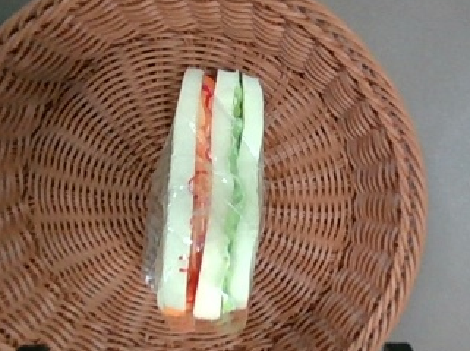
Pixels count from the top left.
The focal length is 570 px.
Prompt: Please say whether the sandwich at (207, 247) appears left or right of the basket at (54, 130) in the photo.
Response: right

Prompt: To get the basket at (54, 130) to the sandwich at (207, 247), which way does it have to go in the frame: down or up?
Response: down

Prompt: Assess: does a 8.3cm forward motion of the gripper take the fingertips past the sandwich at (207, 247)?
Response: no

